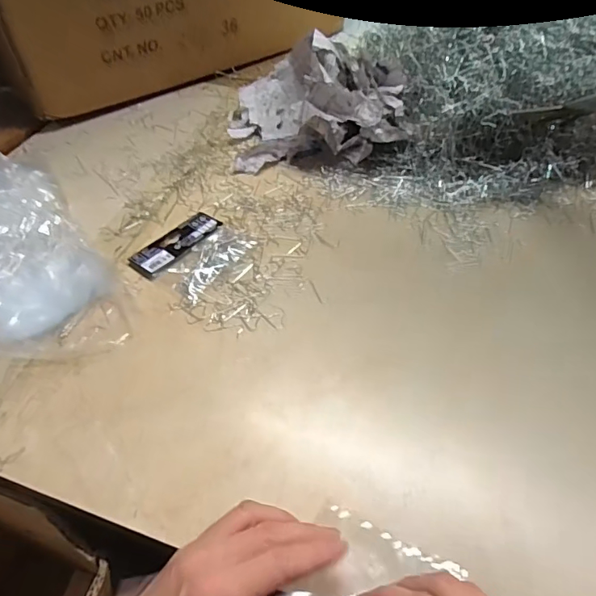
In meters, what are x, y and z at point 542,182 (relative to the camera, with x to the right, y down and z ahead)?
(0.266, -0.126, 0.532)

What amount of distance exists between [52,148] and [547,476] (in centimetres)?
65.2

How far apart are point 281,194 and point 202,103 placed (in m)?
0.245

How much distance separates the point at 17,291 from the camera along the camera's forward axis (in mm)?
462

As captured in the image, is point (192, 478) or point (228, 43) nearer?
point (192, 478)

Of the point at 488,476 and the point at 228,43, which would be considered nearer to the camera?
the point at 488,476

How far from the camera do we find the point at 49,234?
482mm

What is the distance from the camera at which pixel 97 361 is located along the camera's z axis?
417 mm

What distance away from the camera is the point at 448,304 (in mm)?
448

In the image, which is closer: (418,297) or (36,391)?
(36,391)

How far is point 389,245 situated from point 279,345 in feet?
0.528

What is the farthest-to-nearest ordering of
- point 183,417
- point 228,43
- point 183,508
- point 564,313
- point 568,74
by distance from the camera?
1. point 228,43
2. point 568,74
3. point 564,313
4. point 183,417
5. point 183,508

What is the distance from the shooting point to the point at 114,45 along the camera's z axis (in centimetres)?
62.6

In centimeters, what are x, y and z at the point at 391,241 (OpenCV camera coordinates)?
(9.6, -5.7, 50.0)

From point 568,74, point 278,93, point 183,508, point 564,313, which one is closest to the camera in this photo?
point 183,508

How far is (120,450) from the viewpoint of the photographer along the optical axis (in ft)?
1.209

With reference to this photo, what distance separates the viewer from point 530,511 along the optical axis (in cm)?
33.1

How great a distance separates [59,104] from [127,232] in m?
0.239

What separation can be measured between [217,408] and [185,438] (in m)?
0.033

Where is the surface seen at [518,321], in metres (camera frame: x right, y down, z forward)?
(0.197, 0.021, 0.436)

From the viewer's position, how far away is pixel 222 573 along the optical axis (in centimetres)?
25.5

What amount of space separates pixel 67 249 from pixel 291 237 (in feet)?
0.729

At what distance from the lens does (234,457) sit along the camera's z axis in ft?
1.193
